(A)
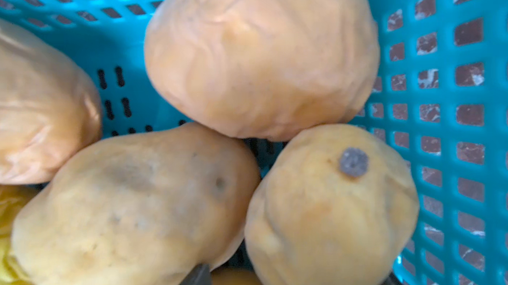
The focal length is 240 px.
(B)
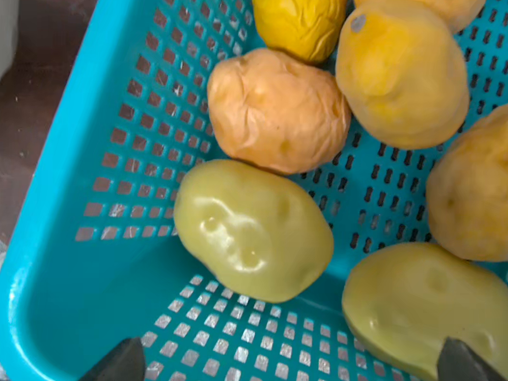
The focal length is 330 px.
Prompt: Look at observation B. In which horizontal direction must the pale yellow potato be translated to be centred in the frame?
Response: left

